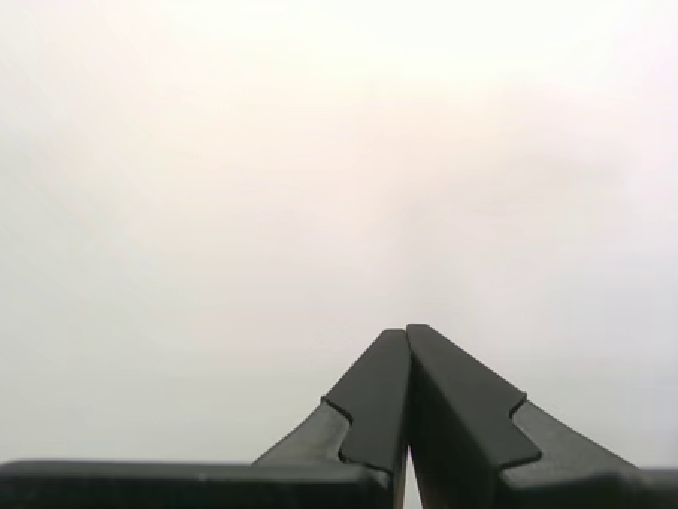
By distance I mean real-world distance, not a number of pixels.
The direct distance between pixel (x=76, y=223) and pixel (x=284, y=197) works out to 31.1 cm.
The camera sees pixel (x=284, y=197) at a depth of 87.8 cm.
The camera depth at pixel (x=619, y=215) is 89.5 cm.
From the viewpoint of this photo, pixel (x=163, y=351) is 92.9 cm away.
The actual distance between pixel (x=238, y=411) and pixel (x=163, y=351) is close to 15.4 cm.
